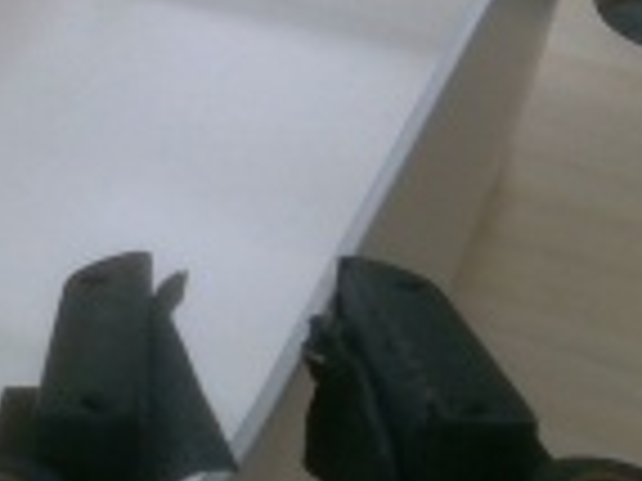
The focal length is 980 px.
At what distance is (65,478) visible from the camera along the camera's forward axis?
0.236 ft

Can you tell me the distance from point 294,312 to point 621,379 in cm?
8.6

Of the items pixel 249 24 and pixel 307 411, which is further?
pixel 249 24

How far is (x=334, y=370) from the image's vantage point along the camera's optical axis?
0.093 meters

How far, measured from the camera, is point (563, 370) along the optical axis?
10.54 inches

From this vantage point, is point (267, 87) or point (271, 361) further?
point (267, 87)

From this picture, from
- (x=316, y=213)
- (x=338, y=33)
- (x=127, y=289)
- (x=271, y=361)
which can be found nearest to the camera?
(x=127, y=289)

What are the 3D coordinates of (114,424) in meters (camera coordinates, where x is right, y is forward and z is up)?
(-0.016, 0.072, -0.014)

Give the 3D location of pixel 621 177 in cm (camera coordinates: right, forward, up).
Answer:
(8.5, 30.4, 1.8)

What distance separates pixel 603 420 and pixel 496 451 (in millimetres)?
196

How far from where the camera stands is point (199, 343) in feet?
0.872

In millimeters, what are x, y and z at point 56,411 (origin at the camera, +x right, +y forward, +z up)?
(-20, 72, -13)

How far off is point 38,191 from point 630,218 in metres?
0.173

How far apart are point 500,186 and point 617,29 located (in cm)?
8.8

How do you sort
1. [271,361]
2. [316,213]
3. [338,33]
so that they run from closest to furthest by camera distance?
[271,361]
[316,213]
[338,33]

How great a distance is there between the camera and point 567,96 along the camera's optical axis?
1.053 ft

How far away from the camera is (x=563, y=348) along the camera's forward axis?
0.271 meters

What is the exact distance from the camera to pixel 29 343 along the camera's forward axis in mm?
262

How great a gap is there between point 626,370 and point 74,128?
0.175 m

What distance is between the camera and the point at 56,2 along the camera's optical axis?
333 mm

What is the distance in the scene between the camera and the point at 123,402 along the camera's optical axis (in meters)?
0.074

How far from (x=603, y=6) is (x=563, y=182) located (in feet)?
0.283
